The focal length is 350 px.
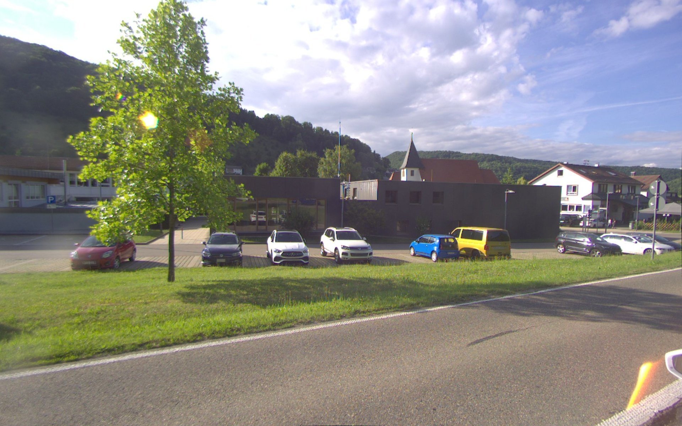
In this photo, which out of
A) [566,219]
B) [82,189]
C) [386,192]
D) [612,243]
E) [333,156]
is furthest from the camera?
[333,156]

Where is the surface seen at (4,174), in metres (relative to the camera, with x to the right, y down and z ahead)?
(-29.60, -3.49, 30.50)

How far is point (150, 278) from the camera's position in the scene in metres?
11.2

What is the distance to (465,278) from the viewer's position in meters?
9.57

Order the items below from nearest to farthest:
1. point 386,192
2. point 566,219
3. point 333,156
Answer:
1. point 386,192
2. point 566,219
3. point 333,156

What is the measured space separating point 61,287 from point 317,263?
9949 mm

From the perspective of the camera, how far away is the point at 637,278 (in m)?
8.64

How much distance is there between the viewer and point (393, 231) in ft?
109

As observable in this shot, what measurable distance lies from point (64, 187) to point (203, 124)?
143 feet

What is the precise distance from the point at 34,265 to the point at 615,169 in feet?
276

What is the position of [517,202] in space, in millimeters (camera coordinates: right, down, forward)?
(18630, -1339, 37563)

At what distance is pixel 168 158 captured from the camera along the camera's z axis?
9726 millimetres

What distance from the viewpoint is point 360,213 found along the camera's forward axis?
29.3m

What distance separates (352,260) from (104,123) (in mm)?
13120

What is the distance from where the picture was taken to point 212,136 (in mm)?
10910

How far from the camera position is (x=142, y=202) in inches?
330

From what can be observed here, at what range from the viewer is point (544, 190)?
126 feet

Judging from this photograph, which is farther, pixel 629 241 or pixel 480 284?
pixel 629 241

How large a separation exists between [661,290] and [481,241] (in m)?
12.9

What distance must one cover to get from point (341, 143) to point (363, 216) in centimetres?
4625

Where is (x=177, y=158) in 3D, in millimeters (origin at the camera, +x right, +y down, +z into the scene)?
(-4043, -1330, 8526)

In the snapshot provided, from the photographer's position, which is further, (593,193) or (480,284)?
(593,193)

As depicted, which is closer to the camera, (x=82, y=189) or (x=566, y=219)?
(x=82, y=189)
